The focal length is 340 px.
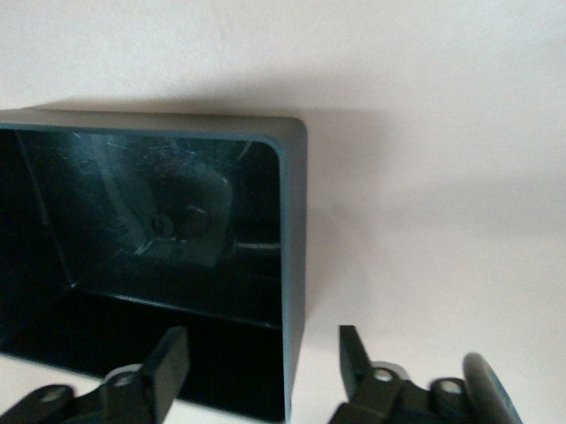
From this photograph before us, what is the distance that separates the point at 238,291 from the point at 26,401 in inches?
9.50

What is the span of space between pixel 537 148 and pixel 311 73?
165 mm

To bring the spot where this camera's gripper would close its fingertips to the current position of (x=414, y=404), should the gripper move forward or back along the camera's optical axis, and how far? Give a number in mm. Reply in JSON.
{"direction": "back", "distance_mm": 61}

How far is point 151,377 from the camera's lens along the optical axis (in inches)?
4.55

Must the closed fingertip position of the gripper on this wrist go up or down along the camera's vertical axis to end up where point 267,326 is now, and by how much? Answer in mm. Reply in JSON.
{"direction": "down", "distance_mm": 55}

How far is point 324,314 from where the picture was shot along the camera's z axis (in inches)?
13.52

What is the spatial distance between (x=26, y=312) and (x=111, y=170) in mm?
165

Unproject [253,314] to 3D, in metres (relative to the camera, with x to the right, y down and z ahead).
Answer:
(-0.032, 0.102, 0.346)

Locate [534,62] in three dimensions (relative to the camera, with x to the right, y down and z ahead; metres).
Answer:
(0.156, -0.095, 0.213)

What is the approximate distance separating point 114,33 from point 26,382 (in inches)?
21.91

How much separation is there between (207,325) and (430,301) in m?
0.217

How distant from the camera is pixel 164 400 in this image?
0.125 metres

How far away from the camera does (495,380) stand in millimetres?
104

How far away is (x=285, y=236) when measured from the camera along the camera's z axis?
0.176 meters

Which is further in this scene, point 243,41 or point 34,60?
point 34,60

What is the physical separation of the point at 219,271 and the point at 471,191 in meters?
0.231

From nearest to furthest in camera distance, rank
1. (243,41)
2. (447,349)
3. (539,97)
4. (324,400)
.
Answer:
1. (539,97)
2. (243,41)
3. (447,349)
4. (324,400)

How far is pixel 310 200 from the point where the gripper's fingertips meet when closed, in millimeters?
152

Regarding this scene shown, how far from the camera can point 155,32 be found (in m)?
0.270

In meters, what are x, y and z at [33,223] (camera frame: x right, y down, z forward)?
(-0.252, 0.010, 0.339)

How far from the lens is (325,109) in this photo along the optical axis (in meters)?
0.259

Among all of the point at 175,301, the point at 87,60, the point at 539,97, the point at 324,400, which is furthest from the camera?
the point at 324,400

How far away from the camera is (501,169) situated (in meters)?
0.243

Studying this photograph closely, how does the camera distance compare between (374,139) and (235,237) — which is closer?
(374,139)

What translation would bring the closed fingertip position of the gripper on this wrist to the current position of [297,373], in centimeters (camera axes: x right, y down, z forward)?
(2.5, 12.3, 22.4)

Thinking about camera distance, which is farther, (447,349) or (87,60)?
(447,349)

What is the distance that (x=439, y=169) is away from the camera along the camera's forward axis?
255 millimetres
